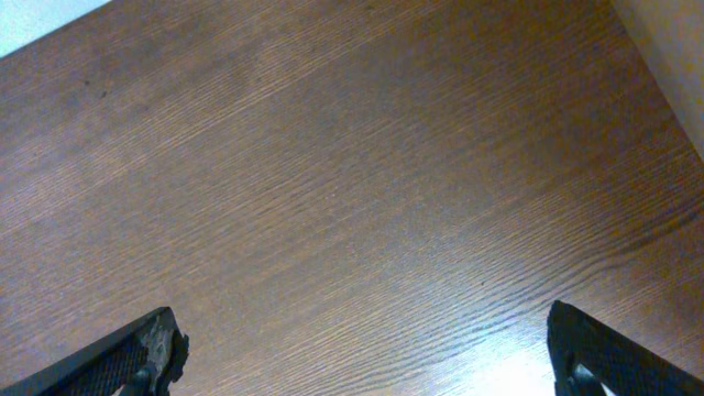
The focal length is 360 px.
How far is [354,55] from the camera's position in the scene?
319mm

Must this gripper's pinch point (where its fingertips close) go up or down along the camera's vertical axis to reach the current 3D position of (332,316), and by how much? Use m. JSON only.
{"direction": "down", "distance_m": 0.067}

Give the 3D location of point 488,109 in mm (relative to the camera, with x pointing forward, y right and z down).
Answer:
(312, 123, -77)

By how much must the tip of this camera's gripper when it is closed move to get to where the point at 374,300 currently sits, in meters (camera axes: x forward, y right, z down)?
(0.210, 0.022, 0.054)

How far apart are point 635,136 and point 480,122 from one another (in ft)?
0.439

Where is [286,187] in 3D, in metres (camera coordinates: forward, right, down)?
(0.313, -0.054, -0.008)

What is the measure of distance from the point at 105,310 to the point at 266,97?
235 mm

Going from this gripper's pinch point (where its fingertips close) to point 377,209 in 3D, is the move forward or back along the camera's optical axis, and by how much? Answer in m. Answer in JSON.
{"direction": "forward", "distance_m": 0.215}

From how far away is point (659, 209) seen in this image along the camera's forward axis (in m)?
0.301

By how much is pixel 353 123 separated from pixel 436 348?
8.08 inches

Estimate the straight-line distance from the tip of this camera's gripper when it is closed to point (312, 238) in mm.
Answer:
217

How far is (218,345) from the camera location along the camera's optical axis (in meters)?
0.306

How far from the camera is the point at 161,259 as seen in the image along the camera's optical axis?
0.312 metres

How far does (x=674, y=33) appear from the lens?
0.924 feet

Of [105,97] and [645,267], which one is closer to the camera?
[645,267]

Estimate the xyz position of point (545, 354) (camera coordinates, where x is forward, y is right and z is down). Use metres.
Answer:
(0.088, 0.049, 0.039)

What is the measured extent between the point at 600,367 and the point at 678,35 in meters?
0.339

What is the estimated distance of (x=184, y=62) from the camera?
32.3cm

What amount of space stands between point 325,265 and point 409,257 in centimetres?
7.3

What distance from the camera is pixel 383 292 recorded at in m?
0.305

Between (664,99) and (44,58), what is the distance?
55.8 centimetres

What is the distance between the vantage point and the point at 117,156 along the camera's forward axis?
31.9 centimetres

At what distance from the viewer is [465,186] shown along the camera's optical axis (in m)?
0.309
